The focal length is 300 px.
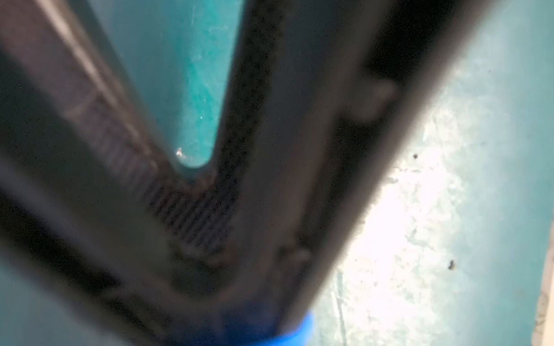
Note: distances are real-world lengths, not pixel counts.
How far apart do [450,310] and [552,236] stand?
0.048 metres

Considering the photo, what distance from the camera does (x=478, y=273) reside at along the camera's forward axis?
130 millimetres

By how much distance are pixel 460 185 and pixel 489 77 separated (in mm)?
43

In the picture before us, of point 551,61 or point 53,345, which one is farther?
point 551,61

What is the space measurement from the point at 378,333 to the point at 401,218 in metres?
0.044

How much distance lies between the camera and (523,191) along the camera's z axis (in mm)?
133

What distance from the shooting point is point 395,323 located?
0.127 m

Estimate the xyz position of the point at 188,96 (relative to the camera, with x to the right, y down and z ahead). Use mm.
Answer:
(-38, -31, 126)

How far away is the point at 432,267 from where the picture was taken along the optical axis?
12.9cm

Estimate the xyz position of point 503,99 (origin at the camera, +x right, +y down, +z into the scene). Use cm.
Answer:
(8.9, -2.7, 13.4)

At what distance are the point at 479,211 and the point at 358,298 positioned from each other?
58 millimetres

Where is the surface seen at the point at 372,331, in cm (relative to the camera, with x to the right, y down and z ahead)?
(3.8, 6.0, 12.6)

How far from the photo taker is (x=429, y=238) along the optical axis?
129mm

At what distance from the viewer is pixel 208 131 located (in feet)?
0.411

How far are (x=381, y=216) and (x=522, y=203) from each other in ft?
0.180

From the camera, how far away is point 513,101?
0.135m

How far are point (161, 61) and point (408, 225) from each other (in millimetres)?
121

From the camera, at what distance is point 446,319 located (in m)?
0.128

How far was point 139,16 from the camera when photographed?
0.414 ft
